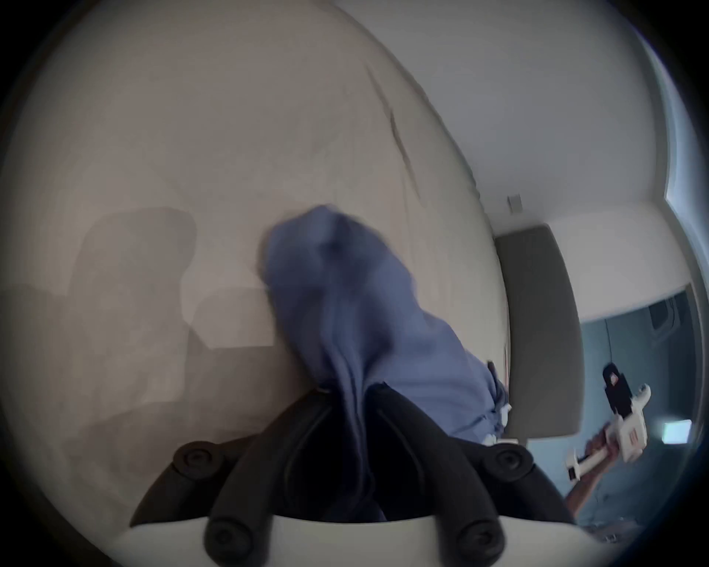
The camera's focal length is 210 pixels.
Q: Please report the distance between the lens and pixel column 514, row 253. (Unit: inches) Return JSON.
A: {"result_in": 49.7}
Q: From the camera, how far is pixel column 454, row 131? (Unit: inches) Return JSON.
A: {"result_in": 36.5}
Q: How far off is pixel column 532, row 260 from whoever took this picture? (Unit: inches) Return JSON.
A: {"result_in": 44.2}
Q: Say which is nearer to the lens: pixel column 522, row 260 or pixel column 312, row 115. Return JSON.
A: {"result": "pixel column 312, row 115"}
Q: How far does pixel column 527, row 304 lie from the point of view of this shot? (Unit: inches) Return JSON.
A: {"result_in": 40.7}
